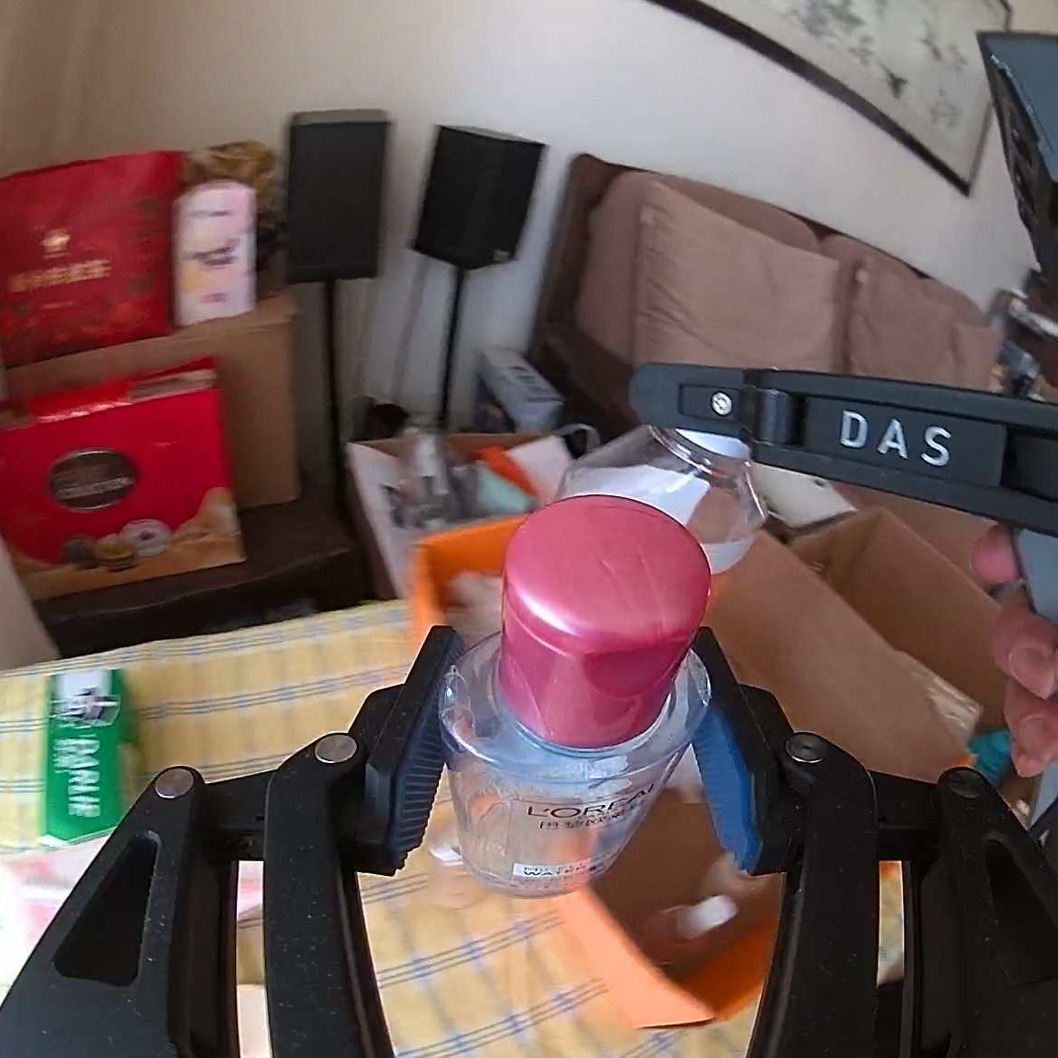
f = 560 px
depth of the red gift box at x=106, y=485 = 44.9 centimeters
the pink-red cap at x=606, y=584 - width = 2.3 centimeters
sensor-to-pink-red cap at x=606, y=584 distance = 6.6 centimeters
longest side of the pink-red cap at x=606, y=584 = 3.6 centimeters
